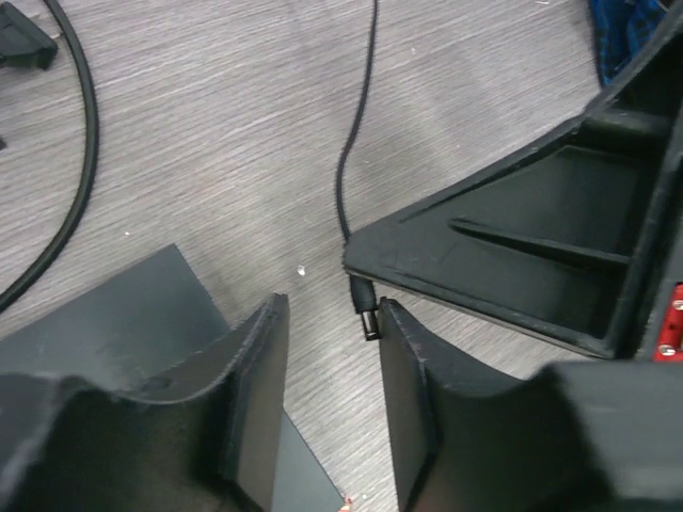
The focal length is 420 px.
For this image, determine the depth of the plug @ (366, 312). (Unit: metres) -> about 0.146 metres
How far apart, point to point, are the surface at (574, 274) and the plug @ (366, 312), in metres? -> about 0.066 metres
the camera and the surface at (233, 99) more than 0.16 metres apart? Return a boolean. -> true
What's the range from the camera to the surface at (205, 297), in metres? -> about 0.205 metres
